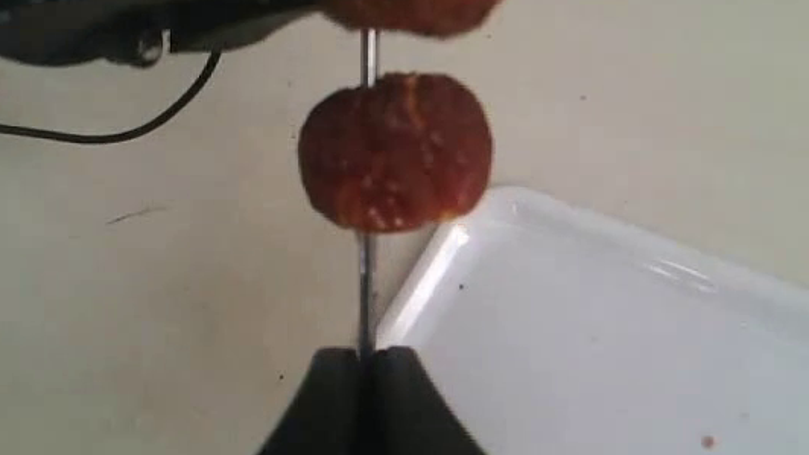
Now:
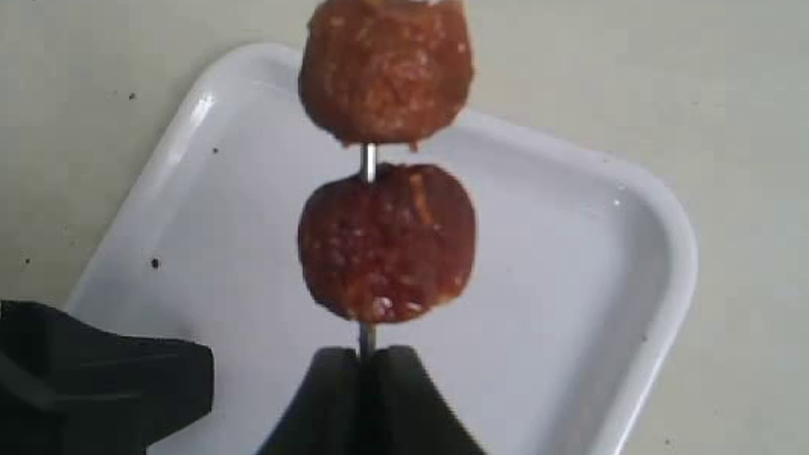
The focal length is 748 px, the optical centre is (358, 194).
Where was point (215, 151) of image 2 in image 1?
[461, 287]
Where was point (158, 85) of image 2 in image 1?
hidden
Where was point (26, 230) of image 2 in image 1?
[280, 346]
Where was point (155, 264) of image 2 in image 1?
hidden
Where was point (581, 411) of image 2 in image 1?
out of view
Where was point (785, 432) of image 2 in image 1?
out of view
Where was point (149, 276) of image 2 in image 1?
hidden
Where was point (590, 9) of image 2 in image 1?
out of view
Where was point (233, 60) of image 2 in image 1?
[483, 202]
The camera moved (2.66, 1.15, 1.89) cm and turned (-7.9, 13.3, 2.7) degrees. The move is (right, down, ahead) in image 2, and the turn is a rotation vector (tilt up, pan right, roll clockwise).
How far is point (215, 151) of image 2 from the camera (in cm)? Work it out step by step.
Same point in image 1: (461, 287)
Lens distortion: small
Without the rotation = (461, 287) rotated by (7.9, -13.3, -2.7) degrees = (288, 182)
Shift in x = 288 - 215 = 73 px
Pixels from centre = 288 - 358 = -70 px
Depth = (focal length * move right - pixels from centre * move ahead) / shift = (748 * 2.66 - (-70) * 1.89) / 73 = (1989.68 - (-132.3)) / 73 = 2121.98 / 73 = 29.1 cm
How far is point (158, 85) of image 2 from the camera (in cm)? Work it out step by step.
Same point in image 1: hidden, so can't triangulate
Estimated depth ~ 31.5 cm
